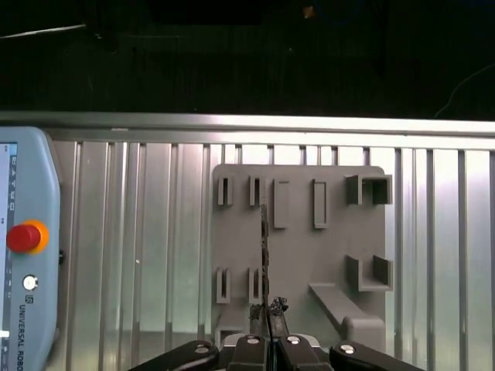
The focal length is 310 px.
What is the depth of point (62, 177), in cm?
37.2
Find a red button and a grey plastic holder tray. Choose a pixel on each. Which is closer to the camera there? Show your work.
Red button: at (25, 236), depth: about 31.1 cm
Grey plastic holder tray: at (330, 270), depth: about 36.3 cm
Compare the depths: 31.1 < 36.3
Answer: red button
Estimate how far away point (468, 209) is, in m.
0.374
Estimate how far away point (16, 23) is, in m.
1.173
